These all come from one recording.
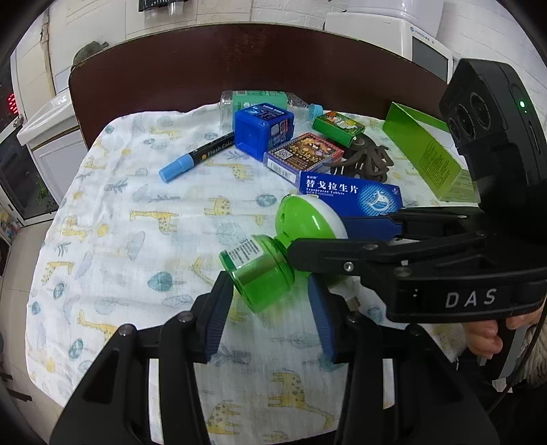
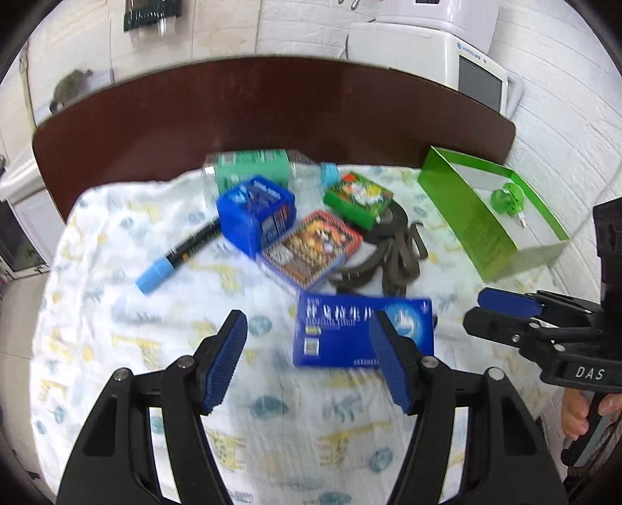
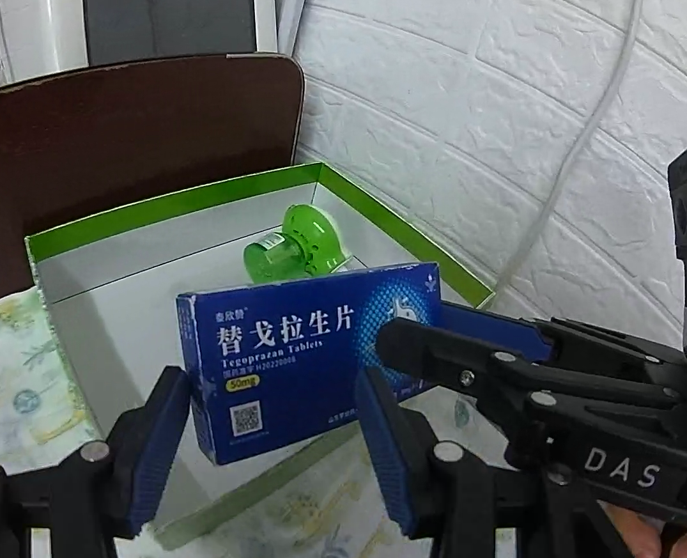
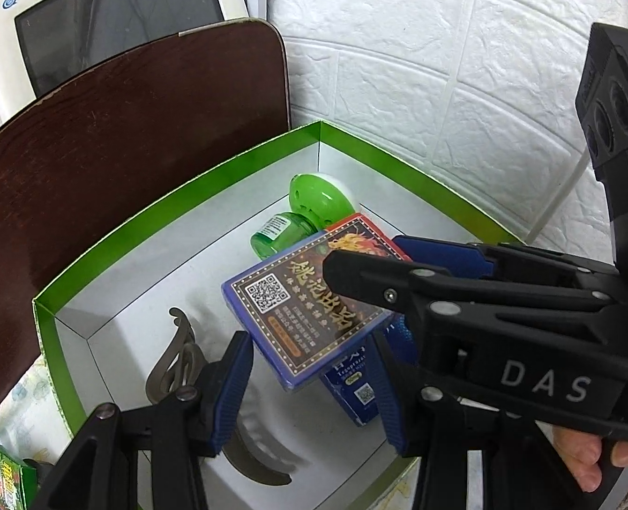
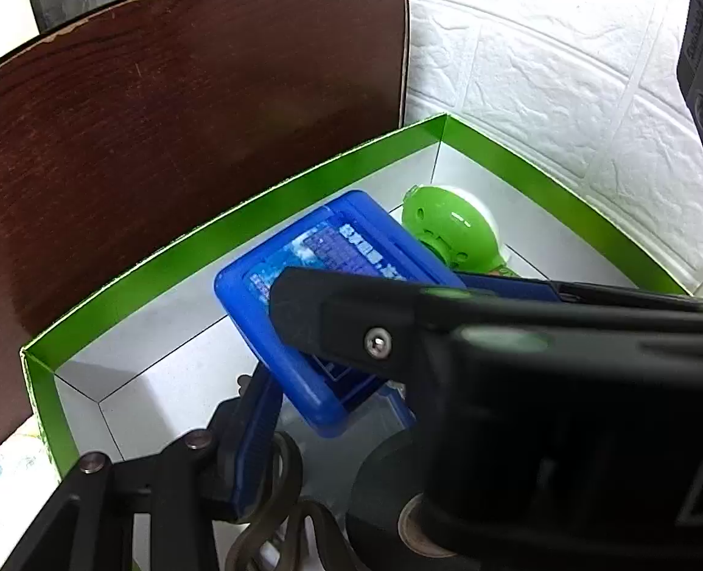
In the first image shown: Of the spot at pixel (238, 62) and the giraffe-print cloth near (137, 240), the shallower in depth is the giraffe-print cloth near (137, 240).
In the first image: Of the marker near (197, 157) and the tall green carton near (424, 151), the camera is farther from the tall green carton.
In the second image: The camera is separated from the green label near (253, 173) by 8.8 in.
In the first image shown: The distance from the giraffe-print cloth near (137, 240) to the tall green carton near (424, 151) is 15.5 in.
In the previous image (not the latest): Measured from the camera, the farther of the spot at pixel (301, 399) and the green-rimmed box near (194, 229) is the green-rimmed box near (194, 229).
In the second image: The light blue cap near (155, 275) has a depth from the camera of 7.0 in.
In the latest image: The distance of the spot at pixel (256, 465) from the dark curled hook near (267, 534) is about 2.4 in.
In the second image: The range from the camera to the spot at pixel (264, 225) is 7.4 in.
